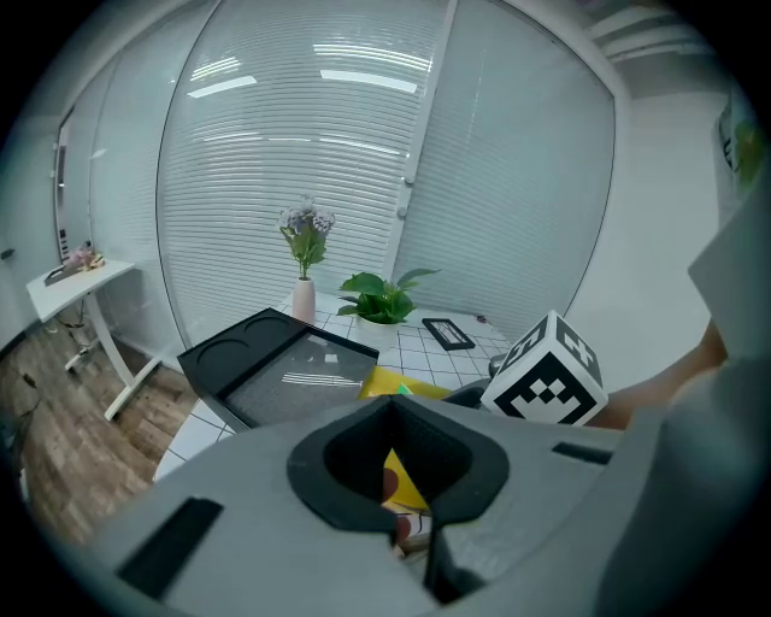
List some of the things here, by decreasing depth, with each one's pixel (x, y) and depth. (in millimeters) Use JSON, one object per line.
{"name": "black picture frame", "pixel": [468, 344], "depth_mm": 519}
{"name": "pink flower vase", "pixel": [304, 301], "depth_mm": 413}
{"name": "green potted plant", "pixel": [380, 306], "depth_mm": 361}
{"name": "purple flower bouquet", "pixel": [306, 228], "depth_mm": 357}

